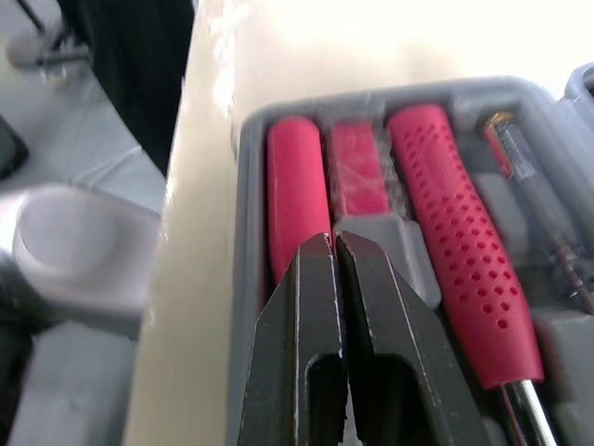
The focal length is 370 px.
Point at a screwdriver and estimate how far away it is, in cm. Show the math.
Pixel: (485, 306)
Edge pixels: (442, 290), (510, 265)
Size in pixels = sqrt((510 - 442)^2 + (290 - 265)^2) = 72 px
Actual size: about 2.0 cm
Depth = focal length * actual size / size in pixels = 370 * 2.0 / 72 = 10.3 cm
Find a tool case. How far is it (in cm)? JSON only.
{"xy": [409, 361], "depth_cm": 5.5}
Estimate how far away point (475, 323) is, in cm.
9.7
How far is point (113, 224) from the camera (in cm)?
25.9
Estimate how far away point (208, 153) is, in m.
0.179
